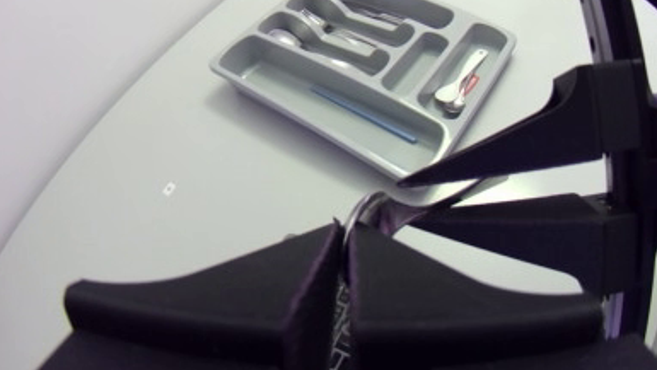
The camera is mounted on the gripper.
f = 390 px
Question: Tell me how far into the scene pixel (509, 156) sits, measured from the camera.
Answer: ~11.6 cm

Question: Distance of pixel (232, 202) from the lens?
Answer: ~47.4 cm

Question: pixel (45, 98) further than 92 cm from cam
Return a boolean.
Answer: False

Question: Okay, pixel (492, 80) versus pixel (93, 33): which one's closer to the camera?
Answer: Pixel (492, 80)

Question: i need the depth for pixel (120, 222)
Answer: ~49.5 cm

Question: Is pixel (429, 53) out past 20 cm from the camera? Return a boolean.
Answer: True

